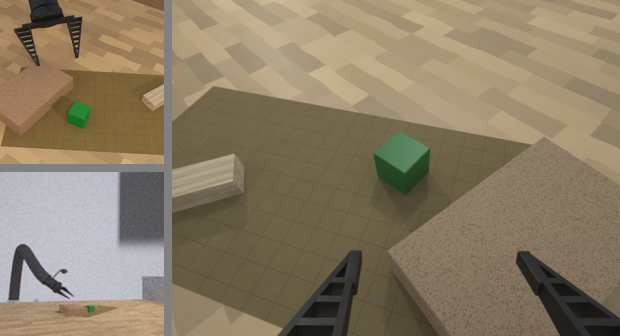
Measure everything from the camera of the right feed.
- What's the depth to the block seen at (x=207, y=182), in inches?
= 9.8
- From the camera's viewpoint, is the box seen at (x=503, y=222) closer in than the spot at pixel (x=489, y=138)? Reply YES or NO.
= YES
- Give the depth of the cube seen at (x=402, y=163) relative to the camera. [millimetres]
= 232
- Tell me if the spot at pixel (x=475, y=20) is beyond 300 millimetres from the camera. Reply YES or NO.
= YES
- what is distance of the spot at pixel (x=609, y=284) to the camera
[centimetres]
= 16.5
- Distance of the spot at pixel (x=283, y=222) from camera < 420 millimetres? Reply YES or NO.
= YES
